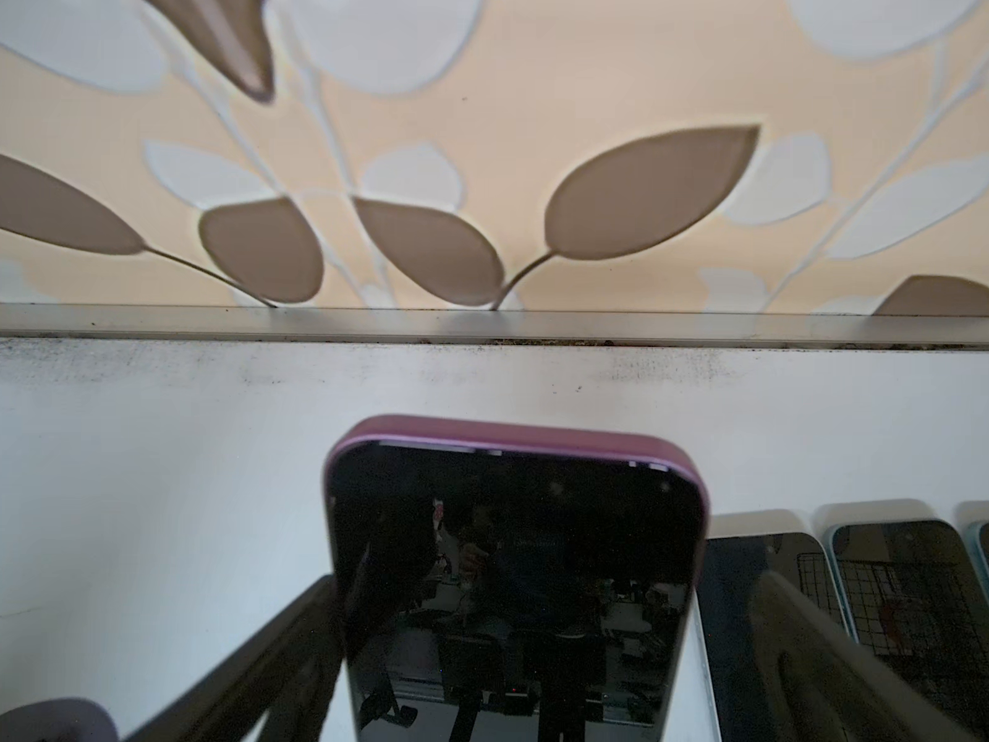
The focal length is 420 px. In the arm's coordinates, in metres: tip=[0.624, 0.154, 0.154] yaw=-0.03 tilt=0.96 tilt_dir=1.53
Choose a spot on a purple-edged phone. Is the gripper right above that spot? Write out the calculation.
Purple-edged phone: pixel (517, 542)
Spot straight below the gripper: (546, 596)
Offset right in the picture ≈ -0.005 m
Offset up in the picture ≈ 0.008 m
Picture right, in the arm's axes = (cos(yaw), sin(yaw)) = (cos(-0.03), sin(-0.03)) = (1.000, -0.030)
Picture up, in the arm's axes = (-sin(yaw), cos(yaw)) = (0.030, 1.000)
Move = offset right × picture right + offset up × picture up = -0.005 × (1.000, -0.030) + 0.008 × (0.030, 1.000) = (-0.005, 0.008) m
Goal = tip + move = (0.624, 0.154) + (-0.005, 0.008) = (0.619, 0.162) m
Length of the move = √((-0.005)² + 0.008²) = 0.009 m
Lined up (within 0.02 m)? 0.009 < 0.02, so yes
